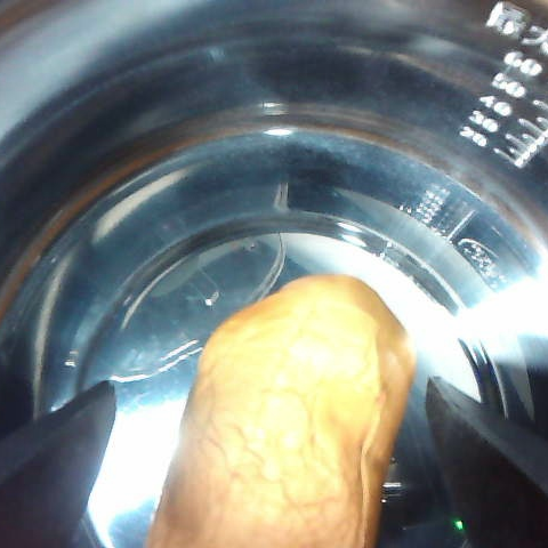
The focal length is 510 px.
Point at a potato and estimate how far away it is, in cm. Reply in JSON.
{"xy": [296, 405], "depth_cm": 10.0}
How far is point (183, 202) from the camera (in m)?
0.169
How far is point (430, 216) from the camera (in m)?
0.156
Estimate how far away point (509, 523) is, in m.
0.091
